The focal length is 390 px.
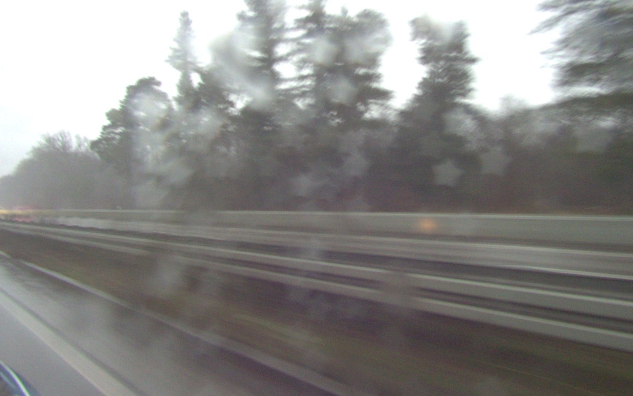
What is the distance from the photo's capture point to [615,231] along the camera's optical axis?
2.54 meters

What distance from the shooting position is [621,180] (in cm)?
2315

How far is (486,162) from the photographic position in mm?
32306

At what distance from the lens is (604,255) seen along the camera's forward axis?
8.83 feet

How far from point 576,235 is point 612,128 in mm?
28404

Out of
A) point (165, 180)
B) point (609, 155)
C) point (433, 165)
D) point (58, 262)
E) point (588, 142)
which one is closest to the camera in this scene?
point (58, 262)

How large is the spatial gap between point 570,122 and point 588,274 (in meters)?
26.5

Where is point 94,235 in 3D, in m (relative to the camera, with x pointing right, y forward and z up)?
(-4.97, 8.96, -0.82)

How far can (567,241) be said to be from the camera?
2.68 metres

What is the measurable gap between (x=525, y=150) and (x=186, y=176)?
45.6 metres

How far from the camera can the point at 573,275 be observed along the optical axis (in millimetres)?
3052

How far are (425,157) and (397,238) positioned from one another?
28.9 metres

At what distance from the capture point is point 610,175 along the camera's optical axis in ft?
72.2

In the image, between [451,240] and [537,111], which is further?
[537,111]

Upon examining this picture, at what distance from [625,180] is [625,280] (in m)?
26.1

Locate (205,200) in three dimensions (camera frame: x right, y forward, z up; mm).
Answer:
(-15005, 53360, -310)

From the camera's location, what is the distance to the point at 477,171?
32370 mm

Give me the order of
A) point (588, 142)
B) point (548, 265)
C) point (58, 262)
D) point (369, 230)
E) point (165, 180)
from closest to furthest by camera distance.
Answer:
point (548, 265) → point (369, 230) → point (58, 262) → point (588, 142) → point (165, 180)

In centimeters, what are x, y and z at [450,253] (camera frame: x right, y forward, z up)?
(122, 348, -49)

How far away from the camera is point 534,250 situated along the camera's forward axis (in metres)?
2.97

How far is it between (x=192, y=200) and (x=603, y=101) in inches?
2196

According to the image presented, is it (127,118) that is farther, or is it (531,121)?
(127,118)

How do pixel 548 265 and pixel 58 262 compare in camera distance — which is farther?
pixel 58 262
